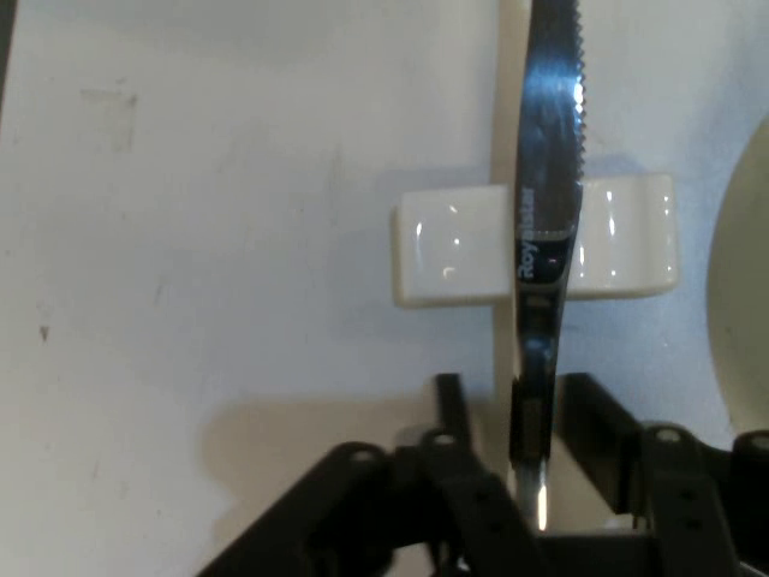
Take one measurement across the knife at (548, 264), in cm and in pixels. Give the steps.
Physical span ≈ 1.4 cm
Opposite edges: (514, 264), (569, 265)
Span in the image = sqrt((569 - 514)^2 + (265 - 264)^2) = 55 px
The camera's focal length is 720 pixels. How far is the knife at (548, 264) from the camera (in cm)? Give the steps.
Depth = focal length * physical span / span in the image = 720 * 1.4 / 55 = 18.3 cm
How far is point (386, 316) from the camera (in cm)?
21.7
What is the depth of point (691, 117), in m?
0.209
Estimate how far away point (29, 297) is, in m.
0.231
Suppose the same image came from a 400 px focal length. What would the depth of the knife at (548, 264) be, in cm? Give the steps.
Depth = focal length * physical span / span in the image = 400 * 1.4 / 55 = 10.2 cm
